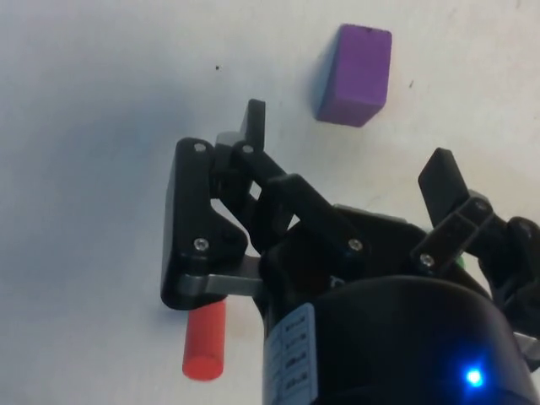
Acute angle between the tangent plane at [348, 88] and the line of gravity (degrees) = 49
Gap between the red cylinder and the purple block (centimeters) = 16.7
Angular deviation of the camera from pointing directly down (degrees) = 35
